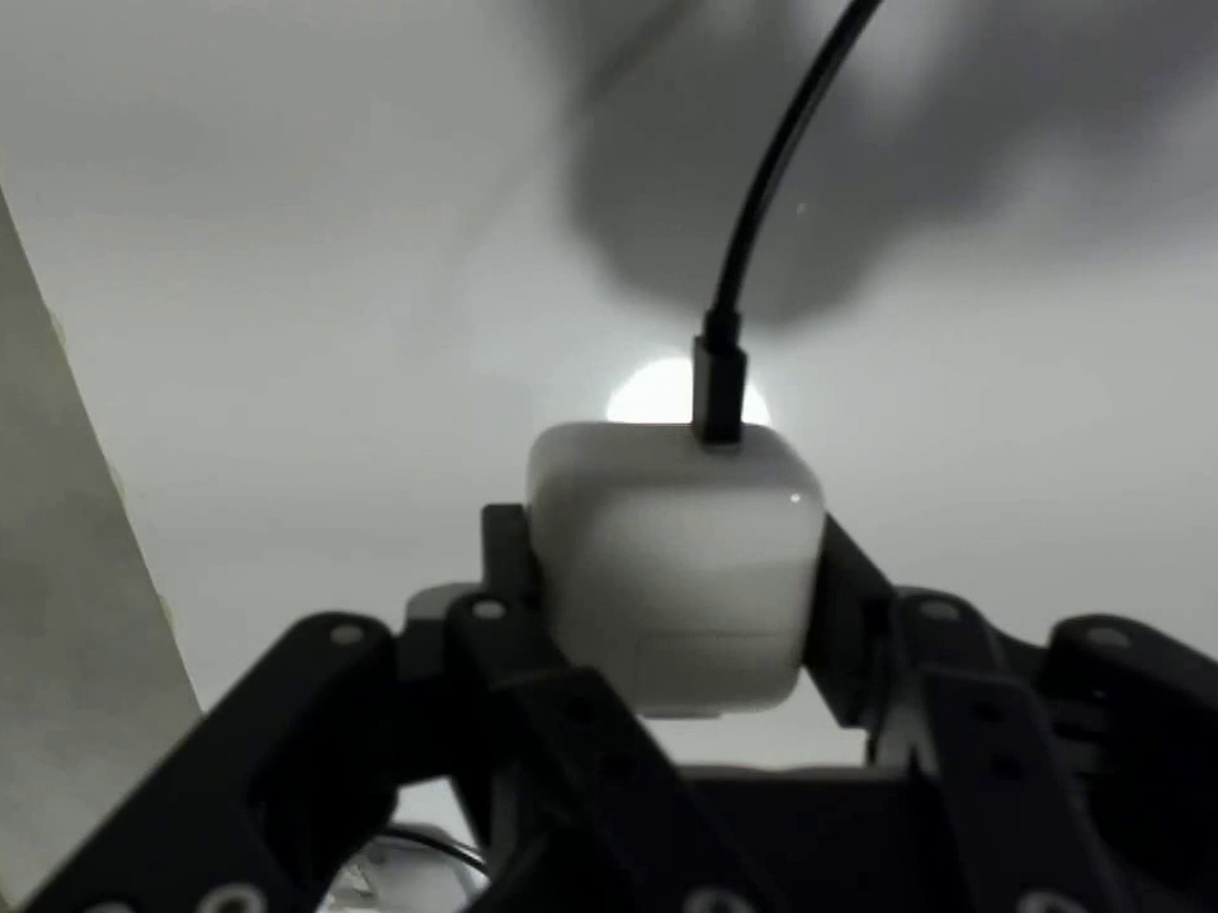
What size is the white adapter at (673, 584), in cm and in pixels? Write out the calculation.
Actual size ≈ 4.7 cm
Edges: (670, 718), (677, 424)
Size in the image = √((677 - 670)² + (718 - 424)²) = 294 px
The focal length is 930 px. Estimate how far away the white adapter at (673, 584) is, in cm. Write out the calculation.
Depth = focal length × actual size / size in the image = 930 × 4.7 / 294 = 14.9 cm
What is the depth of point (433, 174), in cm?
20.5
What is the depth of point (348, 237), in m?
0.22
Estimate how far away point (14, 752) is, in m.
1.80
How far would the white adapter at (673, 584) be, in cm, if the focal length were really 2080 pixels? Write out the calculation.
Depth = focal length × actual size / size in the image = 2080 × 4.7 / 294 = 33.3 cm
